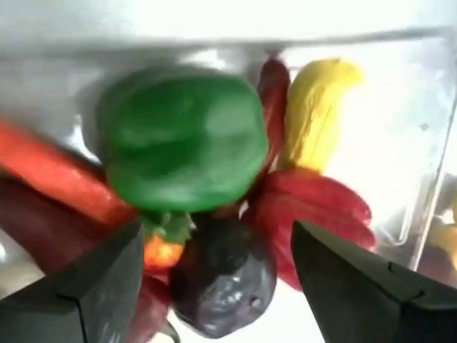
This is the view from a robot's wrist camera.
Which way, left or right in the camera's view, would the carrot located at (24,158) move if kicked on the side turned away from the green pepper located at (184,139)?
=> right
Within the frame, could more equal-width items be lined up side by side to the right of the carrot located at (24,158) than to its left?
=> yes
